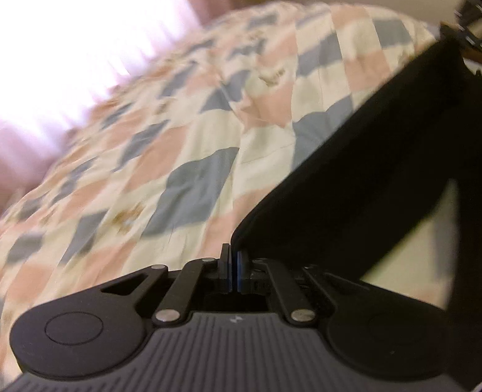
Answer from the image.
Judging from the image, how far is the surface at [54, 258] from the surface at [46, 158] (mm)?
1151 mm
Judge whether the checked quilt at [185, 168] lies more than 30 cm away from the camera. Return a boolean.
True
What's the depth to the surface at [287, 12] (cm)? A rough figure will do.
72 cm
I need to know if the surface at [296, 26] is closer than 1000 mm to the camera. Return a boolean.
True
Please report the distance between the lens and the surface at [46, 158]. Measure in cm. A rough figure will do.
110 cm
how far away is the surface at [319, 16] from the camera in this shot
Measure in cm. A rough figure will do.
52 cm
